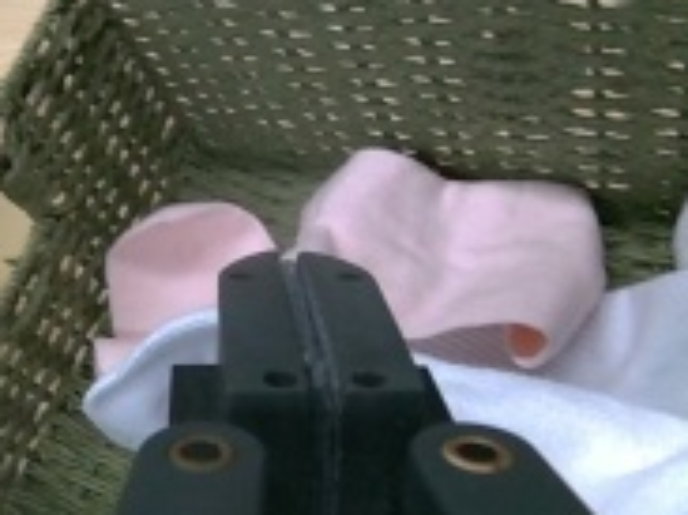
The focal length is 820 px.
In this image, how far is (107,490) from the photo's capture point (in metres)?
0.315

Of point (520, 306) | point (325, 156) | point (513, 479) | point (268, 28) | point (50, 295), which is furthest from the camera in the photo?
point (325, 156)

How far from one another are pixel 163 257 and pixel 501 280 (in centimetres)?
14.4

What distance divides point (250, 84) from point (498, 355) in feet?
0.482

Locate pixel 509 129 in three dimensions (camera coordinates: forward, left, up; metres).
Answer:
(0.298, -0.056, 0.045)

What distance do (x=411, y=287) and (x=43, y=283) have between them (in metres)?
0.144

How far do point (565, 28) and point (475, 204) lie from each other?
3.17 inches

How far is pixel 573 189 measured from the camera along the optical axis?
30.6cm

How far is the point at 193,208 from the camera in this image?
33.0 cm

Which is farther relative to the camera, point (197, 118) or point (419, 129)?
point (197, 118)

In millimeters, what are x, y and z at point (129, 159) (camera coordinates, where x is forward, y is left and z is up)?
(348, 94, 43)

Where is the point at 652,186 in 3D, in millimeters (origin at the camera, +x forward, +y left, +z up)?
(298, -103, 24)

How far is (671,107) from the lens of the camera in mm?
261

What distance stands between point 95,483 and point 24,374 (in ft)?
0.173

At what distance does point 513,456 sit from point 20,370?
0.917ft

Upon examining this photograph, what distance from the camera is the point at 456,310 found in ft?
0.881

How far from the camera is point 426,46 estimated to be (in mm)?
275

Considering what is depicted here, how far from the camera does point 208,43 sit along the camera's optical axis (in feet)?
1.038

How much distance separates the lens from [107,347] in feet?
1.058

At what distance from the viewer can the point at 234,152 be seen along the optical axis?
1.259ft

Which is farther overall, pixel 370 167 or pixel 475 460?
pixel 370 167

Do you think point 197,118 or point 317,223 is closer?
point 317,223

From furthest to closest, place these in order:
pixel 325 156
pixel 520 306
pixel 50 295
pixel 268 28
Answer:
pixel 325 156 > pixel 50 295 > pixel 268 28 > pixel 520 306
